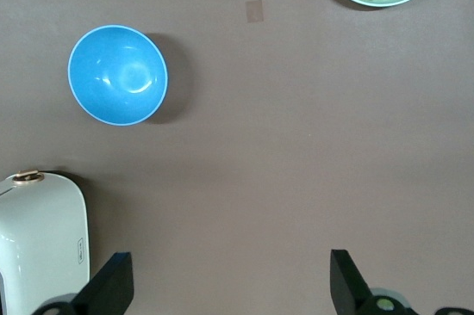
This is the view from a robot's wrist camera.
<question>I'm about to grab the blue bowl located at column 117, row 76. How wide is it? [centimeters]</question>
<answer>13.6 cm</answer>
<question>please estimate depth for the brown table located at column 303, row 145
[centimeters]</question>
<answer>52.3 cm</answer>
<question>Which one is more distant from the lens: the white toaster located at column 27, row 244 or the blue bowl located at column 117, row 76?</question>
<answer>the blue bowl</answer>
